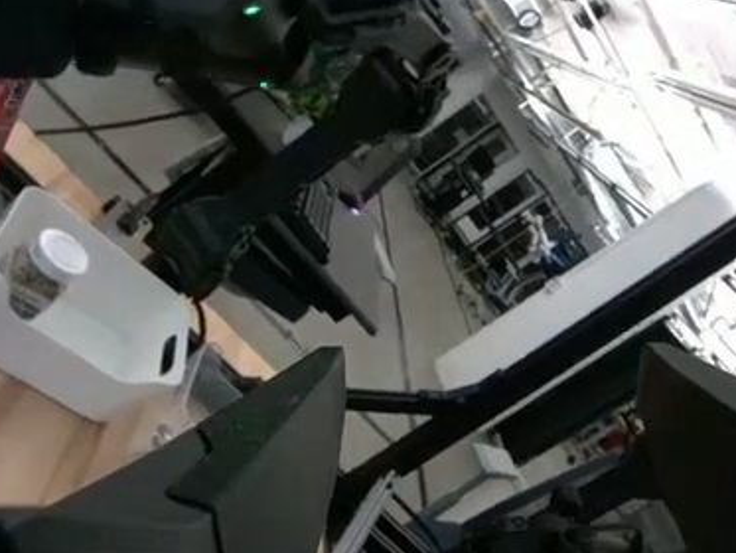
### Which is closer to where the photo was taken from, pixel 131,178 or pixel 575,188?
pixel 131,178

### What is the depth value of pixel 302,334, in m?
3.10

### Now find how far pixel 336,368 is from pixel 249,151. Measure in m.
1.06

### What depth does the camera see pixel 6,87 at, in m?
0.41

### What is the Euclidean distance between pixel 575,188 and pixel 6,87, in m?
4.95

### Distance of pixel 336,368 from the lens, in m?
0.10

